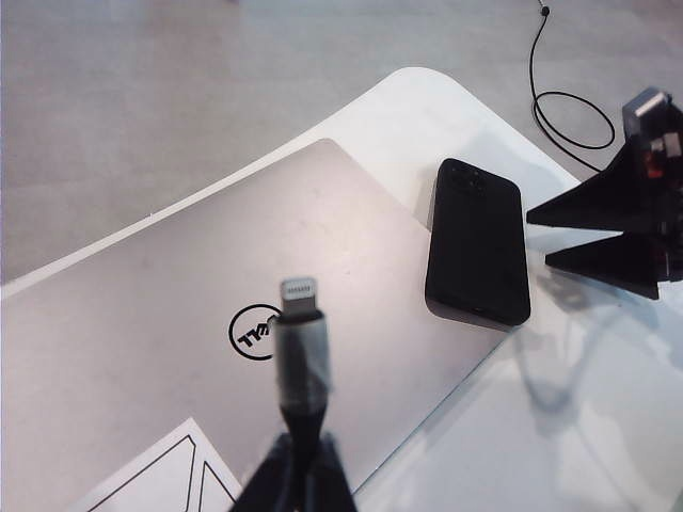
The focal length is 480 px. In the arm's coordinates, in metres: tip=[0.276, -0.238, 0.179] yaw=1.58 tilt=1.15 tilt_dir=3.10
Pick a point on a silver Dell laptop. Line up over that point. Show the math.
Silver Dell laptop: pixel (143, 338)
Spot straight below the gripper: (303, 451)
Offset right in the image: about -0.097 m
Offset up in the image: about 0.113 m
Image right, in the arm's axes = (cos(yaw), sin(yaw)) = (cos(1.58), sin(1.58)) = (-0.009, 1.000)
Image up, in the arm's axes = (-sin(yaw), cos(yaw)) = (-1.000, -0.009)
Move = offset right * image right + offset up * image up = -0.097 * (-0.009, 1.000) + 0.113 * (-1.000, -0.009) = (-0.112, -0.098) m
Goal = tip + move = (0.276, -0.238) + (-0.112, -0.098) = (0.164, -0.336) m
Distance to move = sqrt((-0.112)^2 + (-0.098)^2) = 0.149 m
Already lined up (within 0.02 m)? 0.149 >= 0.02, so no
